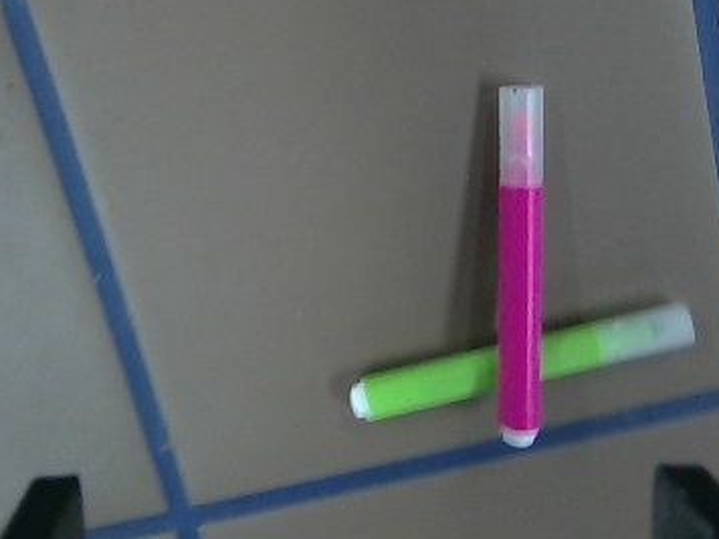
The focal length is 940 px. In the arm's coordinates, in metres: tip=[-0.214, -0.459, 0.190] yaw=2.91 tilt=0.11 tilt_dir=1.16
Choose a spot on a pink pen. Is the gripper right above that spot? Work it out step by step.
Pink pen: pixel (520, 275)
Going straight down, the gripper lands at: (335, 189)
Offset right in the picture ≈ 0.066 m
Offset up in the picture ≈ -0.028 m
Picture right, in the arm's axes = (cos(yaw), sin(yaw)) = (cos(2.91), sin(2.91)) = (-0.973, 0.230)
Picture up, in the arm's axes = (-sin(yaw), cos(yaw)) = (-0.230, -0.973)
Move = offset right × picture right + offset up × picture up = 0.066 × (-0.973, 0.230) + (-0.028) × (-0.230, -0.973) = (-0.058, 0.042) m
Target = tip + move = (-0.214, -0.459) + (-0.058, 0.042) = (-0.272, -0.417) m
Distance to move = √((-0.058)² + 0.042²) = 0.072 m
Lined up (within 0.02 m)? 0.072 ≥ 0.02, so no
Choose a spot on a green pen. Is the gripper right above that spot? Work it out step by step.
Green pen: pixel (659, 330)
Going straight down, the gripper lands at: (335, 189)
Offset right in the picture ≈ 0.122 m
Offset up in the picture ≈ -0.055 m
Picture right, in the arm's axes = (cos(yaw), sin(yaw)) = (cos(2.91), sin(2.91)) = (-0.973, 0.230)
Picture up, in the arm's axes = (-sin(yaw), cos(yaw)) = (-0.230, -0.973)
Move = offset right × picture right + offset up × picture up = 0.122 × (-0.973, 0.230) + (-0.055) × (-0.230, -0.973) = (-0.106, 0.082) m
Target = tip + move = (-0.214, -0.459) + (-0.106, 0.082) = (-0.320, -0.377) m
Distance to move = √((-0.106)² + 0.082²) = 0.134 m
Lined up (within 0.02 m)? 0.134 ≥ 0.02, so no
